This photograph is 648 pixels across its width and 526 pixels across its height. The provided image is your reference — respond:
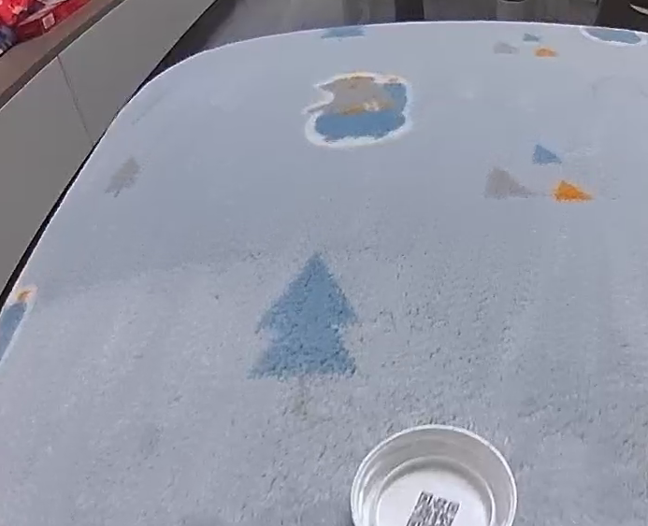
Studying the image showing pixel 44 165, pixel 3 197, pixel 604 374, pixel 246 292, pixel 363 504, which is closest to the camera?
pixel 363 504

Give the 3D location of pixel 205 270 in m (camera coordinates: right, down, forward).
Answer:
(-0.045, 0.002, 0.216)

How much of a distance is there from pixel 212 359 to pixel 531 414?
10.1 centimetres

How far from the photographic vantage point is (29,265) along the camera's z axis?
0.242m

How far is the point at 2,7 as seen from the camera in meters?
0.890

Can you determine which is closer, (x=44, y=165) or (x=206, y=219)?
(x=206, y=219)

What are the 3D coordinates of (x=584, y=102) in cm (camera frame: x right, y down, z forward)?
(14.0, -9.6, 28.8)

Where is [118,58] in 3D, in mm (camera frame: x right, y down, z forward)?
(-386, -405, 1001)

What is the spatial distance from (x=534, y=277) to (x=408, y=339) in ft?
0.171

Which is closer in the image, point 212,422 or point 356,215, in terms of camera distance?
point 212,422

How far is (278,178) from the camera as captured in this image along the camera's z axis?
256 millimetres

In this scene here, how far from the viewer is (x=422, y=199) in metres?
0.231

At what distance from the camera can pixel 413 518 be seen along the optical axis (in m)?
0.130

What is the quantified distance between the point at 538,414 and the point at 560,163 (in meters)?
0.137

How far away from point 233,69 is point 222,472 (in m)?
0.293

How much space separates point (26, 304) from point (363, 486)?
0.552ft

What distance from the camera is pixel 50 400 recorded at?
180 mm

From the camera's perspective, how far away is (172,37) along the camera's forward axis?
1259 millimetres

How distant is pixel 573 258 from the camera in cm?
19.5

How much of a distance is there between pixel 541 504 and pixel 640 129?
0.219 metres

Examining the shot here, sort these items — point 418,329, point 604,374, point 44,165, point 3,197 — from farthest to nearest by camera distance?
point 44,165, point 3,197, point 418,329, point 604,374

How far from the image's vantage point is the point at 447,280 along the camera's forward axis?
0.194 meters
